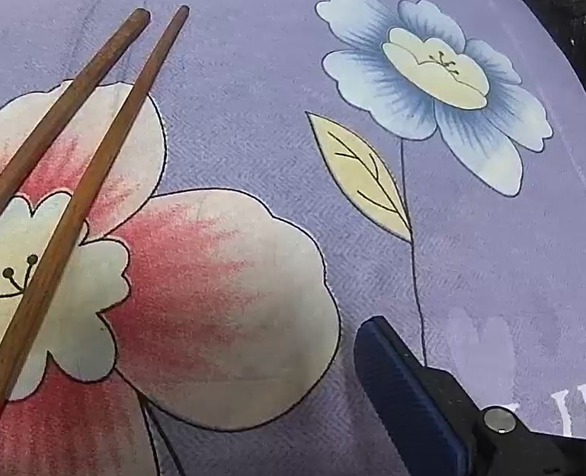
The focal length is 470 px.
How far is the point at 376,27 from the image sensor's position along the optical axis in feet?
0.754

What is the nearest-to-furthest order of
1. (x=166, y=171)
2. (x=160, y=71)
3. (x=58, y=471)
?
(x=58, y=471) < (x=166, y=171) < (x=160, y=71)

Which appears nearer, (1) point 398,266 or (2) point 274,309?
(2) point 274,309

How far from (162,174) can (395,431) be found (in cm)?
10.2

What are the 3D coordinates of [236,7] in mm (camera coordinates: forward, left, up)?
(205, 23, 110)

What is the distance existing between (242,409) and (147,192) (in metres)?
0.071

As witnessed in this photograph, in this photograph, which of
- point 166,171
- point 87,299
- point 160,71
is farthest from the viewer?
point 160,71

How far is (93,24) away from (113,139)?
0.228 ft

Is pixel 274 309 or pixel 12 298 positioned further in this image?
pixel 274 309

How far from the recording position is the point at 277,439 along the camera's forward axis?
0.373 feet

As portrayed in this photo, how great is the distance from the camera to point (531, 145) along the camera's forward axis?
0.710 ft

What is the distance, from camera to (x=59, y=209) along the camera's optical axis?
0.414 feet

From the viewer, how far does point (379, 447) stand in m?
0.120

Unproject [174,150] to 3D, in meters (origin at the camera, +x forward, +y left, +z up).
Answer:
(0.150, 0.039, 0.029)

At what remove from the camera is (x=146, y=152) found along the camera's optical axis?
14.6 cm

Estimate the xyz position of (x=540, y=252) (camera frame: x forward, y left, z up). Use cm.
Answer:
(17.9, -10.6, -0.8)

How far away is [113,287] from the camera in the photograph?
0.394ft

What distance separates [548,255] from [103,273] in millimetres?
172

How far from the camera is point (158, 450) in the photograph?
0.103m

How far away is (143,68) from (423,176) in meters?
0.117

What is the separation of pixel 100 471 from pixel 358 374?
0.072 metres

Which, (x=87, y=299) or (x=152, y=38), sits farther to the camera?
(x=152, y=38)

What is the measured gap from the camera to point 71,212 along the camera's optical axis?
127 millimetres
